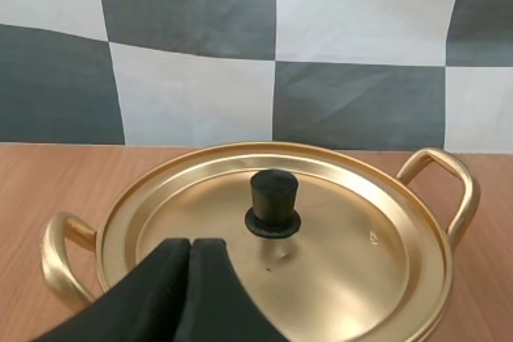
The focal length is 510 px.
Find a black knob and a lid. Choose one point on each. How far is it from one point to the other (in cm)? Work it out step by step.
Black knob: pixel (272, 217), depth ≈ 24.3 cm
Lid: pixel (349, 268), depth ≈ 23.5 cm
Difference in the image plane ≈ 4.1 cm
Depth difference = 24.3 − 23.5 = 0.8 cm
Total distance = √(difference in the image plane² + depth difference²) = √(4.1² + 0.8²) = 4.2 cm
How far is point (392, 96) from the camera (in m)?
0.466
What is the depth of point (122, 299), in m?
0.087
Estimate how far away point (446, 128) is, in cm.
46.8
